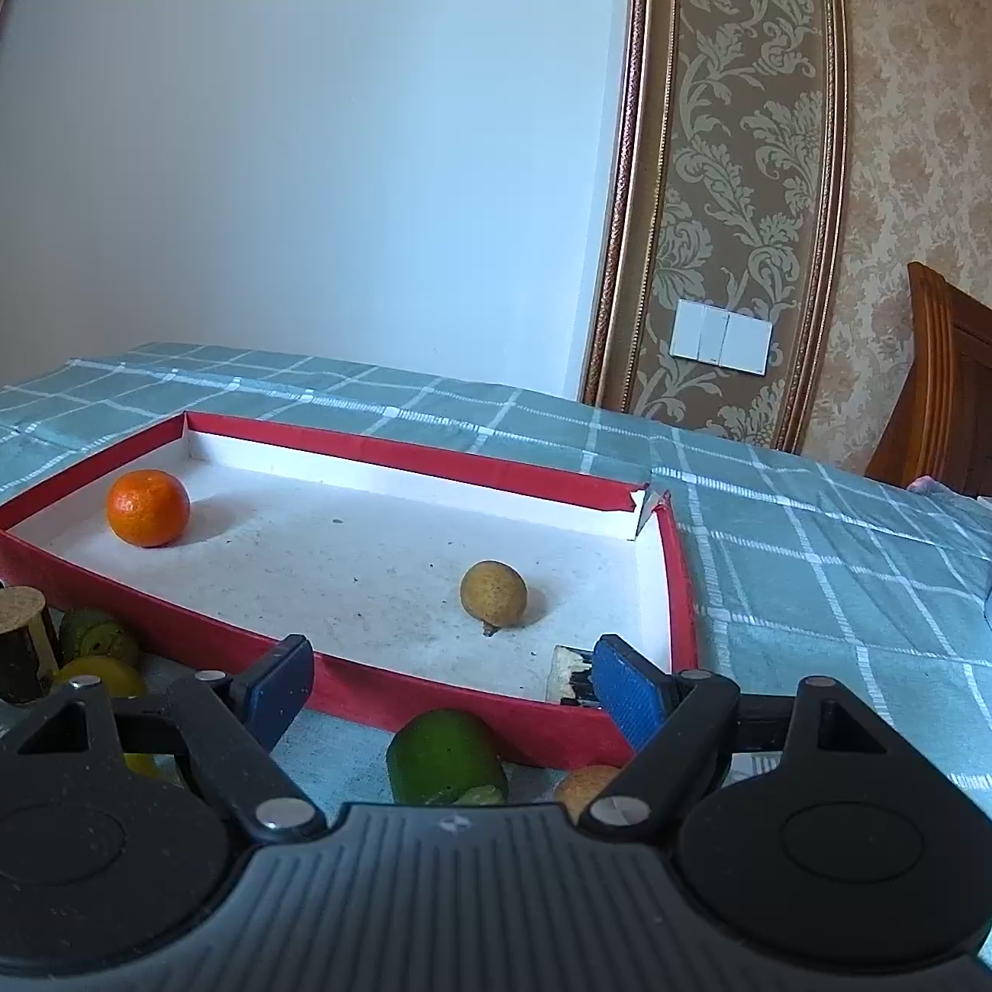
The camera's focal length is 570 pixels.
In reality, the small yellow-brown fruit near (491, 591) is 3 cm wide.
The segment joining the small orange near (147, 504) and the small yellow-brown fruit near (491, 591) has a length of 17 cm.
